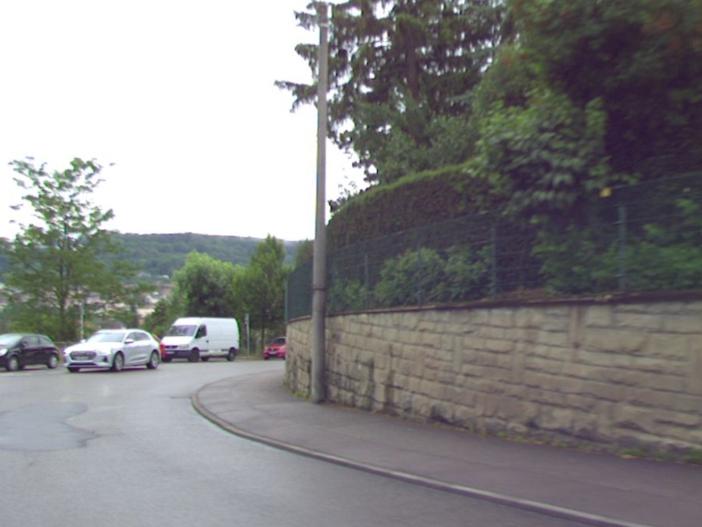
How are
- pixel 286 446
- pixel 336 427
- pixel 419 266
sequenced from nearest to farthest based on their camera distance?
pixel 286 446, pixel 336 427, pixel 419 266

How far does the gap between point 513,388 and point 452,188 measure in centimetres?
399

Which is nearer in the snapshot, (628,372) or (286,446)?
(628,372)

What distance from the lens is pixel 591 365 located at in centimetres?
964

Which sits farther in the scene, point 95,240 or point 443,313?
point 95,240

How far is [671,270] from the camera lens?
30.2 ft

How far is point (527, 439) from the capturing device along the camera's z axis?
1004cm

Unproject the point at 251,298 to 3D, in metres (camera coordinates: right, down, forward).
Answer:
(-6.84, 2.44, 58.50)

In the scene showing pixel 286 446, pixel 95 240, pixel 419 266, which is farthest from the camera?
pixel 95 240

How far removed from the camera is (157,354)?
117ft

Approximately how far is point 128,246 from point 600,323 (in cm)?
4080

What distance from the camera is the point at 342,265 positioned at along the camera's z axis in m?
18.5

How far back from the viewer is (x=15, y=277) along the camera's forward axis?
47022 millimetres

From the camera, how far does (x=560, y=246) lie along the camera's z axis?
10151mm

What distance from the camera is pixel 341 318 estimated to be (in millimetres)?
16433

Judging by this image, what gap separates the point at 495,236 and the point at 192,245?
169ft

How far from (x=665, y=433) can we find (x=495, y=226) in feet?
12.4

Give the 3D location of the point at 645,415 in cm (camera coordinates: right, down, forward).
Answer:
(332, 166, 883)

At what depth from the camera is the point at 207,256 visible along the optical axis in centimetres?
5856

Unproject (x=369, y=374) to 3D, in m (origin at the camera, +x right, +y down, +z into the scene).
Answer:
(0.36, 1.98, 14.86)

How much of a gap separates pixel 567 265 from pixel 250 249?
49.0 meters

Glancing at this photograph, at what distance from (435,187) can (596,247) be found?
4.66m

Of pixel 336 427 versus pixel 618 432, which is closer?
pixel 618 432
